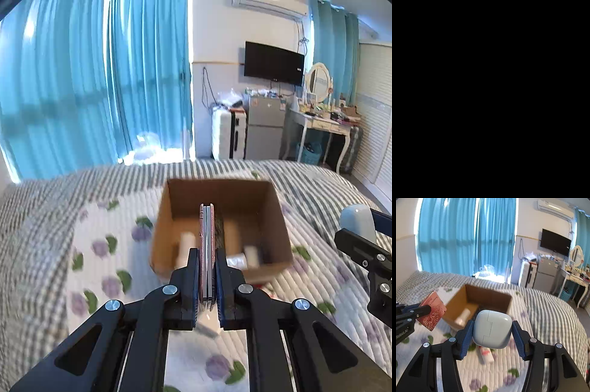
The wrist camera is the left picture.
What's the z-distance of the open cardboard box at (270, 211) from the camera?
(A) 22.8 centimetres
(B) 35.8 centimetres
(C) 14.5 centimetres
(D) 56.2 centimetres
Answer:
B
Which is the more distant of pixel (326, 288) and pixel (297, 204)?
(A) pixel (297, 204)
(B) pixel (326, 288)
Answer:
A
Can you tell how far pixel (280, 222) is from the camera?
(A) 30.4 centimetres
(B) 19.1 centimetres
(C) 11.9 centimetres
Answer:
A
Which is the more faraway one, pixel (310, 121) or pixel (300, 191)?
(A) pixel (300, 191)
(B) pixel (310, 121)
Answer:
B
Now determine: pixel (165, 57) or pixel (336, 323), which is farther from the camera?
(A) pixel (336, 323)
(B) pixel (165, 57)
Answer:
B
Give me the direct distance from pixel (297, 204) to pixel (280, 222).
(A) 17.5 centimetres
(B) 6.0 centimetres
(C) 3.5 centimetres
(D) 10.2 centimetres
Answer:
A
